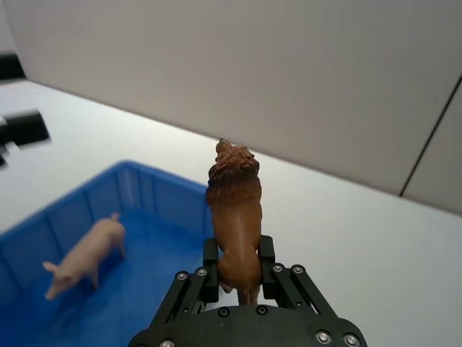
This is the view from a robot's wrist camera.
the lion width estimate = 2.8cm
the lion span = 8.0cm
